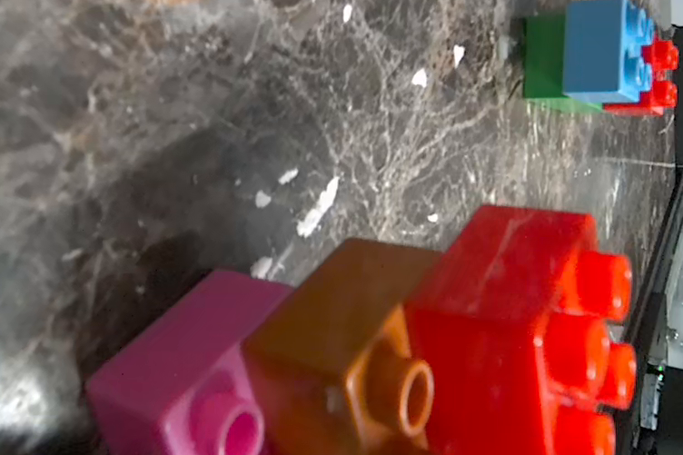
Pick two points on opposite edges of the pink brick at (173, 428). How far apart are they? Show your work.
True size ≈ 2.5 cm
Edge pixels: (99, 427), (263, 431)
Size in the image = √((263 - 99)² + (431 - 427)²) = 164 px
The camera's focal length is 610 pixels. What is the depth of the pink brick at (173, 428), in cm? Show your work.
Depth = focal length × true size / size in the image = 610 × 2.5 / 164 = 9.3 cm
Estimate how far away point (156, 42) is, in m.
0.10
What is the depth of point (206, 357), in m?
0.09
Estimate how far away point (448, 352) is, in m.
0.09
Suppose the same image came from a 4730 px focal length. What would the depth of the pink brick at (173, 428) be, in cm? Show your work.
Depth = focal length × true size / size in the image = 4730 × 2.5 / 164 = 72.1 cm
